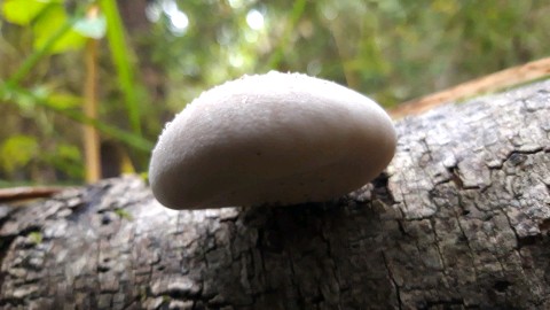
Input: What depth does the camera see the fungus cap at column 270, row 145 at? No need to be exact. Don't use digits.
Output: Fourteen centimetres
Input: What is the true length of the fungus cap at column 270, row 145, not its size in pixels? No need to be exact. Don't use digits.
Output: Five centimetres
